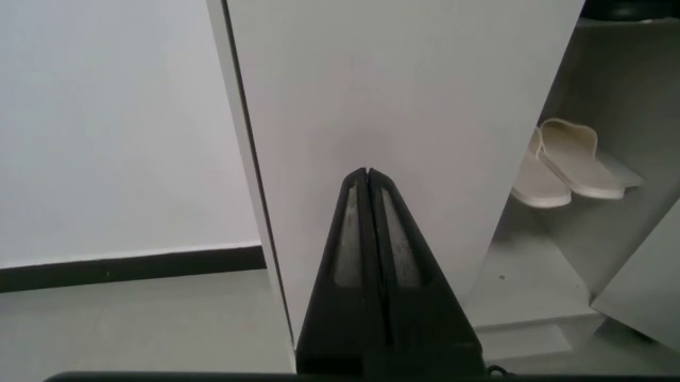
The image puts the surface at (66, 104) at a depth of 0.513 m.
The surface at (205, 357) lies at roughly 0.636 m from the camera.
The distance from the camera to the surface at (380, 71) is 0.248 m.
Between the surface at (555, 331) and the surface at (422, 186), the one closer to the camera is the surface at (422, 186).
The distance between the lens and the surface at (576, 158) is 0.463 m.
Seen from the camera, the surface at (579, 256) lies at a depth of 0.577 m.
Measured in 3D, the distance from the surface at (66, 104) to the surface at (579, 256) is 0.833 m.
